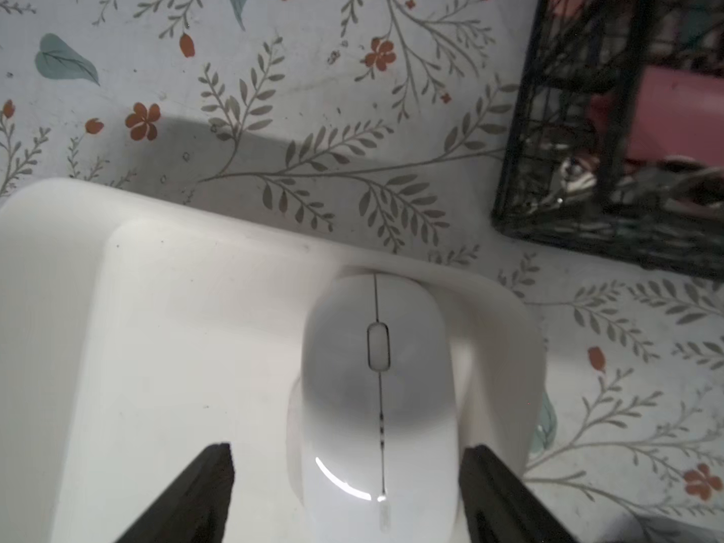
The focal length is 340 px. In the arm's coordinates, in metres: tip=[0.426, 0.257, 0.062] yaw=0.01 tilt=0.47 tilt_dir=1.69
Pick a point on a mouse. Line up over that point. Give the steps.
Mouse: pixel (377, 424)
Going straight down, the gripper lands at: (360, 432)
Error right in the image ≈ 0.006 m
Error up in the image ≈ 0.003 m
Image right, in the arm's axes = (cos(yaw), sin(yaw)) = (cos(0.01), sin(0.01)) = (1.000, 0.010)
Image up, in the arm's axes = (-sin(yaw), cos(yaw)) = (-0.010, 1.000)
Move = error right × image right + error up × image up = 0.006 × (1.000, 0.010) + 0.003 × (-0.010, 1.000) = (0.006, 0.003) m
Goal = tip + move = (0.426, 0.257) + (0.006, 0.003) = (0.432, 0.260) m
Distance to move = √(0.006² + 0.003²) = 0.007 m
Lined up already (within 0.02 m)? 0.007 < 0.02, so yes
